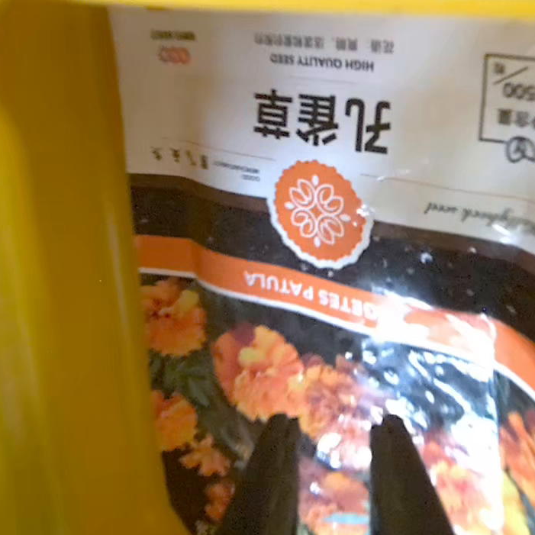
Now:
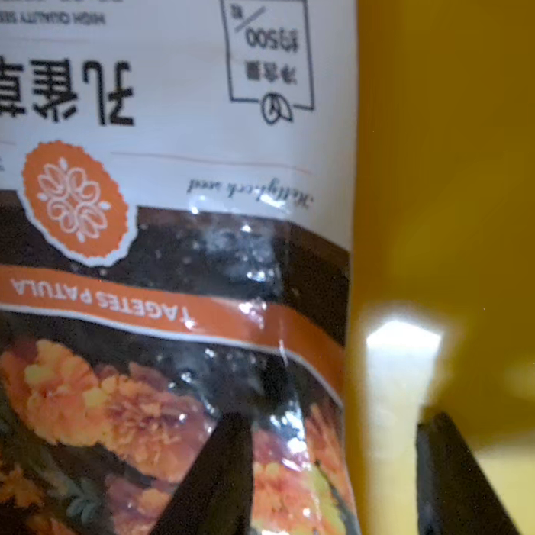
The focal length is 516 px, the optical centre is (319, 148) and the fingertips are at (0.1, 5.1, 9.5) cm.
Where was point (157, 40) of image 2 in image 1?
[419, 86]
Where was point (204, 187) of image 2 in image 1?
[440, 210]
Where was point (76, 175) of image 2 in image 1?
[325, 190]
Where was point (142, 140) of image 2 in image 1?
[390, 166]
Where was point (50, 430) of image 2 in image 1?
[252, 407]
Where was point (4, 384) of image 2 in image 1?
[216, 361]
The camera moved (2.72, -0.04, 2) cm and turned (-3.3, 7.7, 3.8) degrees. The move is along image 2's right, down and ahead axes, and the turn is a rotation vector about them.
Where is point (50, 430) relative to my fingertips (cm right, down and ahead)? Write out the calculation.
Match in image 1: (252, 407)
Lens distortion: small
With the camera's turn undone = (252, 407) rotated by (3.3, -7.7, -3.8) degrees = (199, 383)
Shift in x = 199 - 50 = 149 px
Pixels from centre = 199 - 319 = -120 px
Depth = (focal length * move right - pixels from centre * move ahead) / shift = (516 * 2.72 - (-120) * 2) / 149 = (1403.52 - (-240)) / 149 = 1643.52 / 149 = 11.0 cm
Right of the camera: about -5.8 cm
Down from the camera: about 5.6 cm
Offset = (right, down, depth) - fingertips = (-5.8, 5.6, 11.0) - (0.1, 5.1, 9.5) = (-5.9, 0.5, 1.5) cm
Is that point where the fingertips would close? no
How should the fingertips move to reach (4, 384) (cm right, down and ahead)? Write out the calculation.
Match in image 1: (216, 361)
Lens distortion: small
With the camera's turn undone = (216, 361) rotated by (3.3, -7.7, -3.8) degrees = (159, 342)
Shift in x = 159 - 4 = 155 px
Pixels from centre = 159 - 319 = -160 px
Depth = (focal length * move right - pixels from centre * move ahead) / shift = (516 * 2.72 - (-160) * 2) / 155 = (1403.52 - (-320)) / 155 = 1723.52 / 155 = 11.1 cm
Right of the camera: about -6.8 cm
Down from the camera: about 4.8 cm
Offset = (right, down, depth) - fingertips = (-6.8, 4.8, 11.1) - (0.1, 5.1, 9.5) = (-6.9, -0.3, 1.6) cm
Is that point where the fingertips would close? no
